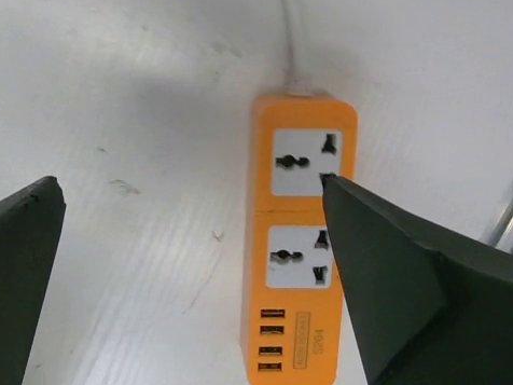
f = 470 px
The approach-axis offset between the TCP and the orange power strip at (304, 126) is 0.062 m.
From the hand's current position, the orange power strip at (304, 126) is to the right.
